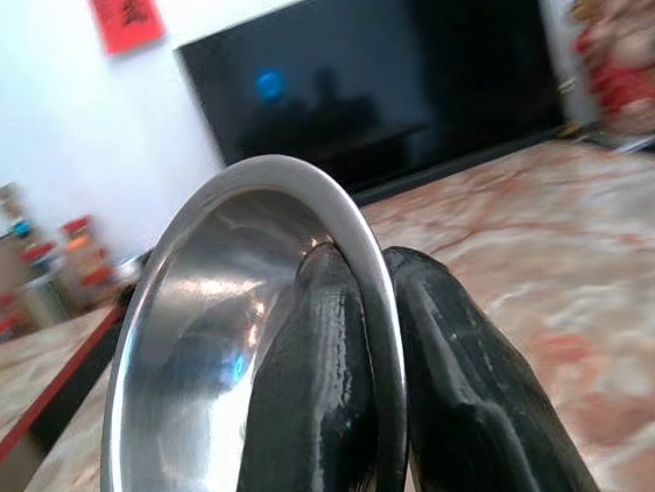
distance camera the surface at 163,240
0.156 metres.
Which is at a greater distance from the camera, the surface at 607,349 or the surface at 441,280?
The surface at 607,349.
Can you tell how much farther the camera is from the surface at 511,164 than from the surface at 202,468?
0.791 metres.
The surface at 521,359 is how far from the camera?
0.066 metres.
Depth estimate for the surface at 138,297, please.
0.155 metres.
